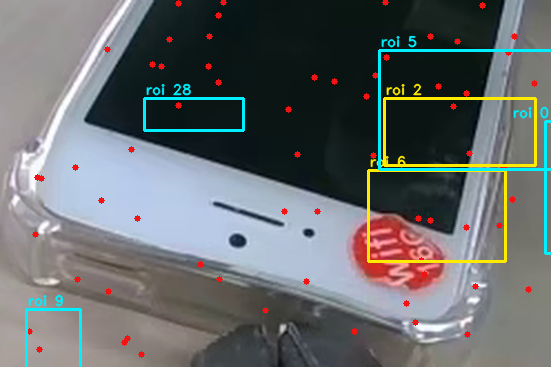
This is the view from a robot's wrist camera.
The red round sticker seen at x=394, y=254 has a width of 1.2 cm.
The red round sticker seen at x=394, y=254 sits 10.6 cm from the camera.
